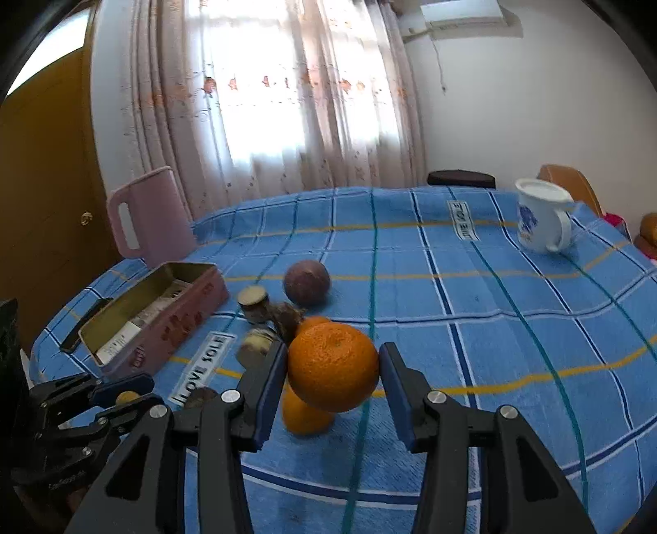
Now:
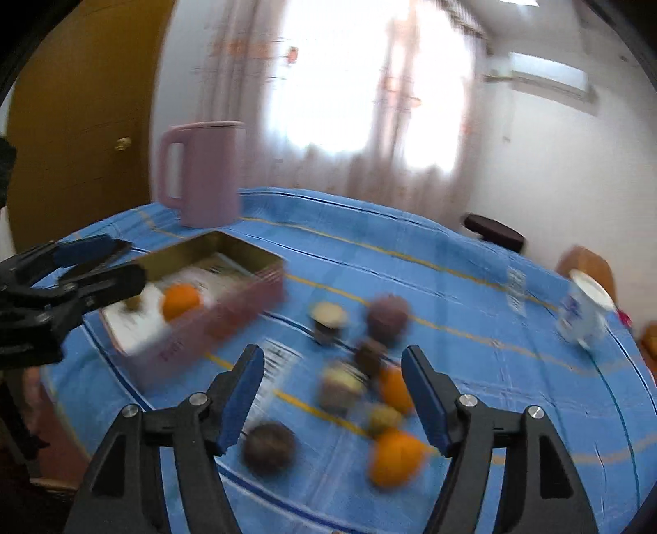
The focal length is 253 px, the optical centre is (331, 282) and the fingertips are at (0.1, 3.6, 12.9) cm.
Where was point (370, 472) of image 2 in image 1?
[286, 418]
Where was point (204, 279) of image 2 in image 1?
[164, 304]
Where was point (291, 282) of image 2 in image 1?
[234, 283]
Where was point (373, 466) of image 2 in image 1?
[286, 412]
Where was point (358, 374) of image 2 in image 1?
[267, 334]
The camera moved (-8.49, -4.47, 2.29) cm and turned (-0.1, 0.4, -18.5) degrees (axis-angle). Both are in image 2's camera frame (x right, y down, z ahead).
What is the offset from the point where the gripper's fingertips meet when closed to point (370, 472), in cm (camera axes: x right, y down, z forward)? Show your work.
Same point in image 1: (286, 418)
Lens distortion: too large to triangulate
Depth by eye ≈ 12.4 cm
Right of the camera ≈ 2.5 cm
Down from the camera ≈ 11.9 cm
Offset = (right, down, depth) - fingertips = (2.5, 11.9, 12.4) - (0.1, 3.6, 12.9) = (2.4, 8.3, -0.5) cm
If I closed now, would that point be between the fingertips? no
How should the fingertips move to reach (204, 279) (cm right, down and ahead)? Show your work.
Same point in image 1: (164, 304)
Lens distortion: too large to triangulate
Depth by eye ≈ 30.0 cm
Right of the camera ≈ -16.5 cm
Down from the camera ≈ -0.4 cm
Offset = (right, down, depth) - fingertips = (-16.5, -0.4, 30.0) - (0.1, 3.6, 12.9) = (-16.6, -4.0, 17.1) cm
If I closed now, would that point be between the fingertips? no
